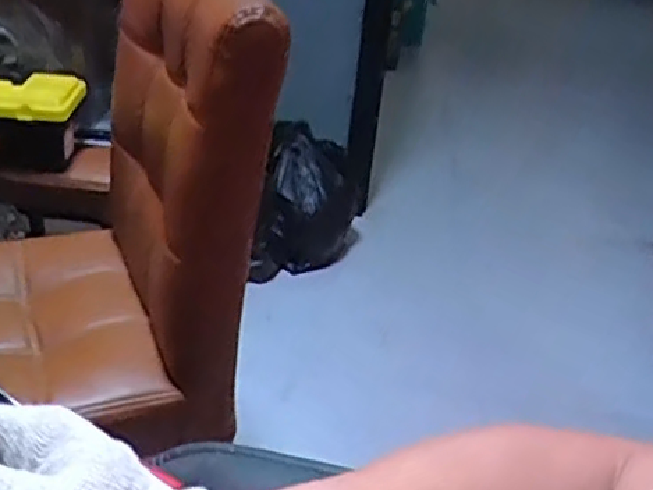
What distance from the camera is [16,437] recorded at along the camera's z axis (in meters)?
0.32

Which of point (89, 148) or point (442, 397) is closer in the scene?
point (89, 148)

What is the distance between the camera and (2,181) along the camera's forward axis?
1.26m

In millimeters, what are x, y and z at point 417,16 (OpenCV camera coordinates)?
(325, -826, 2855)

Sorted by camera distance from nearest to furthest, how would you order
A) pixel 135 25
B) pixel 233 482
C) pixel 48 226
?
pixel 233 482 → pixel 135 25 → pixel 48 226

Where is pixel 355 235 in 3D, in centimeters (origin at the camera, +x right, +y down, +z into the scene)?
(7.3, -2.3, 199.1)

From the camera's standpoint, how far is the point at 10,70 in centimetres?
121.8

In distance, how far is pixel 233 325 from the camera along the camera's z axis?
0.79m

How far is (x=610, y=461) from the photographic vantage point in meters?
0.40

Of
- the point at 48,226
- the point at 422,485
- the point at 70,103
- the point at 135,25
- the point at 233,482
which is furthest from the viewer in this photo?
the point at 48,226

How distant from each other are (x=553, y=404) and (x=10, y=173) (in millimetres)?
1293

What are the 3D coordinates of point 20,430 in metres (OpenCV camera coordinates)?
(-0.125, 0.076, 0.316)

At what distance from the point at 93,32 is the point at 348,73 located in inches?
48.70

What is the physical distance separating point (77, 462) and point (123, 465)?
1.9cm

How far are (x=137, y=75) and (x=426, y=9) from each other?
210.7 centimetres

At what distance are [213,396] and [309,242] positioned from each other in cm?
106.8

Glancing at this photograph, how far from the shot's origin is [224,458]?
0.59 meters

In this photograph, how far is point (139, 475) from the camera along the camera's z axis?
31.7cm

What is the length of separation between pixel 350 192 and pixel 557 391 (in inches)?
26.42

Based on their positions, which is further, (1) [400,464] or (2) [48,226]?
(2) [48,226]

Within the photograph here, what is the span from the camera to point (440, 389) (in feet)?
6.55

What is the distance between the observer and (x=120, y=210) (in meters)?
1.03
